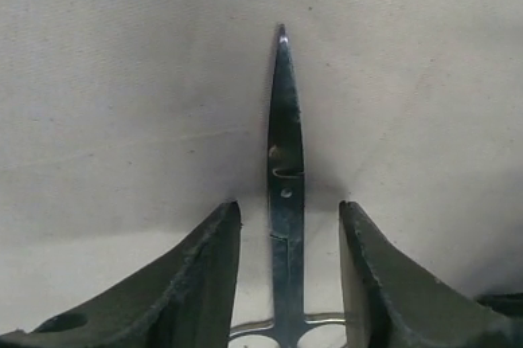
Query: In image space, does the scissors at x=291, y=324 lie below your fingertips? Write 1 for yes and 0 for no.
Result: 1
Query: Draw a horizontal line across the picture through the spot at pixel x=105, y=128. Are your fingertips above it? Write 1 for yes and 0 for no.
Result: 0
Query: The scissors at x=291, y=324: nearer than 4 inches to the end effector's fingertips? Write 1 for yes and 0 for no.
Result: 1
